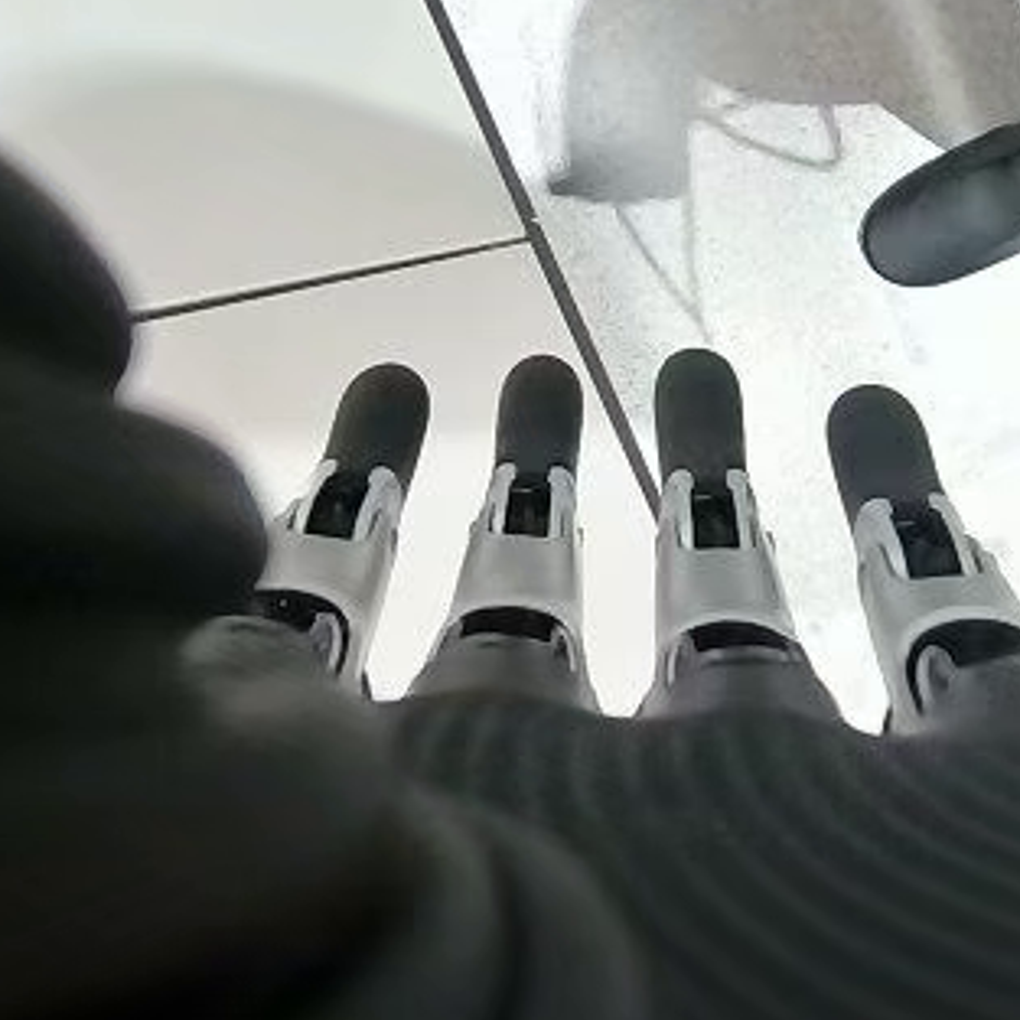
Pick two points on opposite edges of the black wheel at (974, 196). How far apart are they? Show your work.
Physical size ≈ 6.2 cm
Edge pixels: (951, 150), (1004, 255)
Size in pixels = √((1004 - 951)² + (255 - 150)²) = 118 px
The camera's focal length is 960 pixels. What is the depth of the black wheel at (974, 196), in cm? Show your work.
Depth = focal length · physical size / size in pixels = 960 · 6.2 / 118 = 50.4 cm
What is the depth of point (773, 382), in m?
0.58
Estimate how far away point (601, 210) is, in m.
0.59
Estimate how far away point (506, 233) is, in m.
0.50
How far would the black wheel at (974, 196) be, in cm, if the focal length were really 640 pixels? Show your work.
Depth = focal length · physical size / size in pixels = 640 · 6.2 / 118 = 33.6 cm
